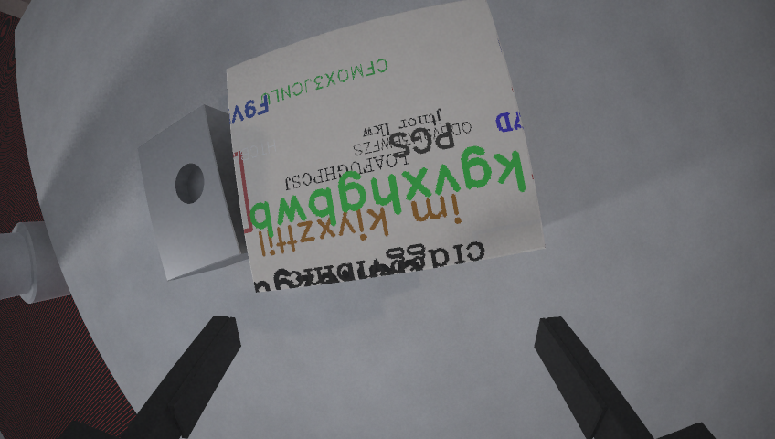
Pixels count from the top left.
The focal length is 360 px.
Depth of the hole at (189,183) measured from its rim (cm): 0.9
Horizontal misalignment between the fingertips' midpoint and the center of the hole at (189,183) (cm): 11.5
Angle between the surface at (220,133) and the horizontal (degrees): 90
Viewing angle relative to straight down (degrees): 11
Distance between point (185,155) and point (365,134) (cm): 9.2
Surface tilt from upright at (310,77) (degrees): 90
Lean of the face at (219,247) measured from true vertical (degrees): 90
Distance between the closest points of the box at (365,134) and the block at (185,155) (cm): 0.8
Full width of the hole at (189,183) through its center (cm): 2.0
